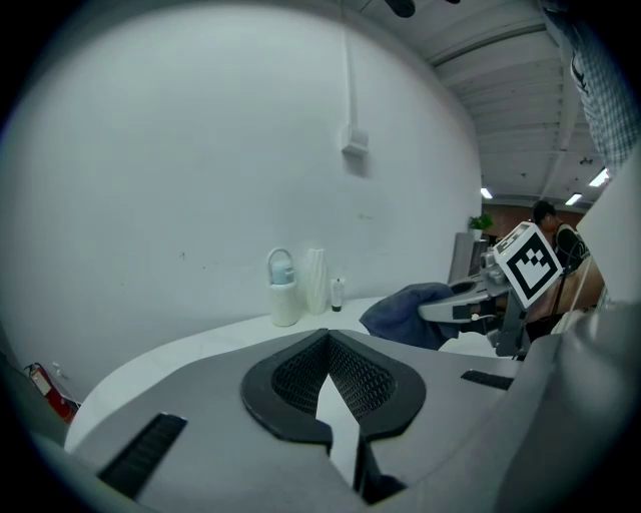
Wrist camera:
closer one? the surface at (284, 319) / the cloth near (406, 310)
The nearer one is the cloth near (406, 310).
How much extra depth does the surface at (229, 346) have over the surface at (409, 321)?
10.6 cm more distance.
Which one is more distant from the lens: the surface at (421, 343) or the surface at (290, 282)?
The surface at (290, 282) is the farther one.
Estimate depth: the surface at (231, 152).
Roughly 32.3 cm.
Find the distance between the surface at (229, 346) and the cloth near (406, 310).
Roughly 39.9 cm.
Depth of the surface at (357, 147) from the viewer?
It's 43.0 cm away.
